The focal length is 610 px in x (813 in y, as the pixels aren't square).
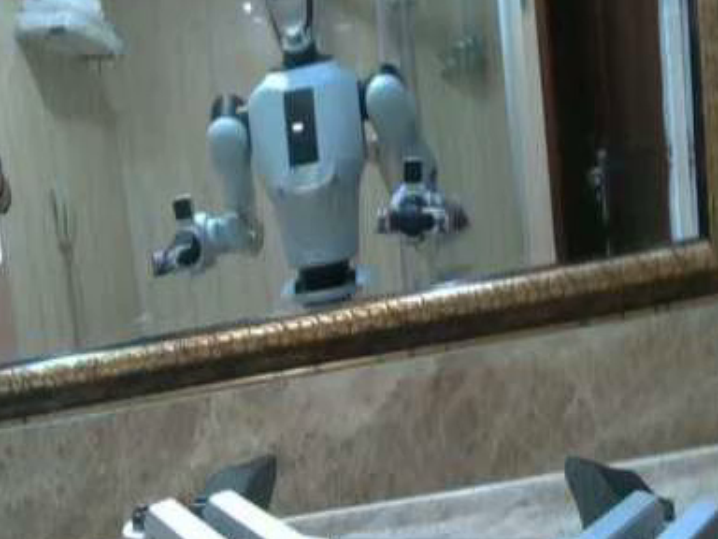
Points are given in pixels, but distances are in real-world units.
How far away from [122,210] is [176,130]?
0.362m

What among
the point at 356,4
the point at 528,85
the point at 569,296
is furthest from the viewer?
the point at 356,4

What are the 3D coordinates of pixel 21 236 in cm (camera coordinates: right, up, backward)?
(-127.3, 9.3, -235.3)

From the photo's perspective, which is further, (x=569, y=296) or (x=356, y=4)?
(x=356, y=4)

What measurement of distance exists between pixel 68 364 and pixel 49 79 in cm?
228.8

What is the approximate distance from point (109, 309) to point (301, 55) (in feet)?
5.285

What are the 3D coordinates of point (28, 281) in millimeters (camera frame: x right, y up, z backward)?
(-1247, -35, -2357)

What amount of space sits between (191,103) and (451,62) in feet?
3.794

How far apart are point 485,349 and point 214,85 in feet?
7.235

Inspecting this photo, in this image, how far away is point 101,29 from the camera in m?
2.707

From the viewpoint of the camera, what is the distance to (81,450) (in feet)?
2.349

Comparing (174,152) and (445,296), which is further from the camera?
(174,152)

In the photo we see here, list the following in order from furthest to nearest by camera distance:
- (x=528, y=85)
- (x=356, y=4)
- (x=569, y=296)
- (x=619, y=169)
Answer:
(x=356, y=4)
(x=528, y=85)
(x=619, y=169)
(x=569, y=296)

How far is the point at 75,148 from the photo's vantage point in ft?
8.909

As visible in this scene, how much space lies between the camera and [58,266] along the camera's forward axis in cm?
252.7

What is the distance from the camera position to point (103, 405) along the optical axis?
0.714 m

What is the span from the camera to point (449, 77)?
8.769ft

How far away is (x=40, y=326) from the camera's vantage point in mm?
2409

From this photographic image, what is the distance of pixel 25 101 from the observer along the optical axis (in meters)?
2.481

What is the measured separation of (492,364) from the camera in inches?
26.17

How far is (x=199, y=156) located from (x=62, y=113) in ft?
2.042

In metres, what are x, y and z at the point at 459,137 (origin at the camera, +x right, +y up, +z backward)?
(0.447, 0.439, -2.686)

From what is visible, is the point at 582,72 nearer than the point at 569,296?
No
